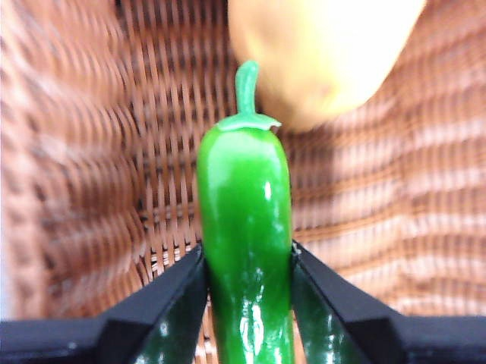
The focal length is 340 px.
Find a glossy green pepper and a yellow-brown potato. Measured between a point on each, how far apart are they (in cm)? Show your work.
Glossy green pepper: pixel (245, 227), depth ≈ 10.6 cm
Yellow-brown potato: pixel (323, 53), depth ≈ 11.4 cm
Gap in the image plane ≈ 6.2 cm
Depth gap = 11.4 − 10.6 = 0.8 cm
Straight-line distance = √(gap in the image plane² + depth gap²) = √(6.2² + 0.8²) = 6.3 cm
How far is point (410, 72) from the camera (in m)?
0.172
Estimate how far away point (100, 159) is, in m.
0.140
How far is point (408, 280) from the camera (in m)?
0.180
